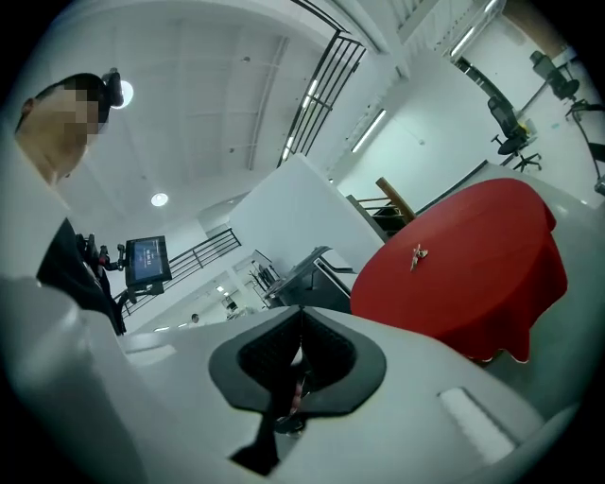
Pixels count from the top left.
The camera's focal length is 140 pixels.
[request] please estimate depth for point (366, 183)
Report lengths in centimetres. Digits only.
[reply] 371.4
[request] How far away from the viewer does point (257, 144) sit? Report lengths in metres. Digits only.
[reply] 5.171
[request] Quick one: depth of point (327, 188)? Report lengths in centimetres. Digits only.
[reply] 145.0
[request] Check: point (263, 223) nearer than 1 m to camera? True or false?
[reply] False.
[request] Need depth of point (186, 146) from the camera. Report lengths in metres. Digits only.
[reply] 3.343
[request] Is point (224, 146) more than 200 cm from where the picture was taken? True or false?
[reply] True.
